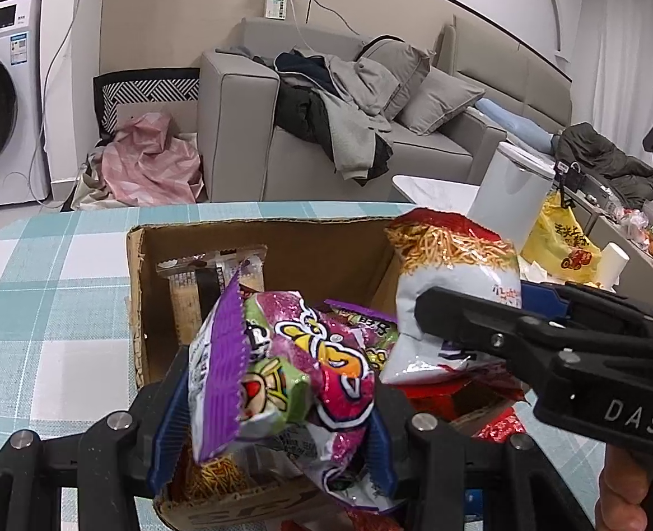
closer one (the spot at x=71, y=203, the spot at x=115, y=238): the spot at x=115, y=238
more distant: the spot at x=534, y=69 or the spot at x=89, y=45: the spot at x=534, y=69
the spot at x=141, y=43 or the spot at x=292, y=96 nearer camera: the spot at x=292, y=96
